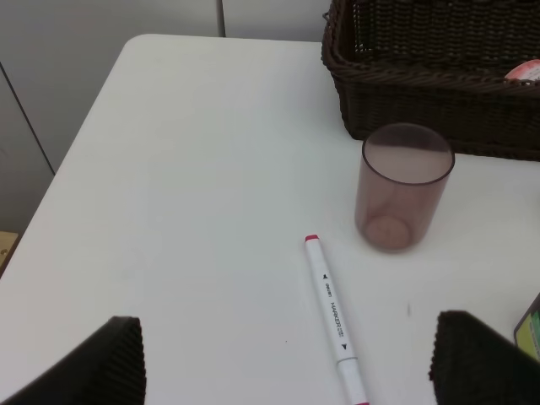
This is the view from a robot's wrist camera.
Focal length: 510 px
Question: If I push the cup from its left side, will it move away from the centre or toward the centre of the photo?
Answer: away from the centre

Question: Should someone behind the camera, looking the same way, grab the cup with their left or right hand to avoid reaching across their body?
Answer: right

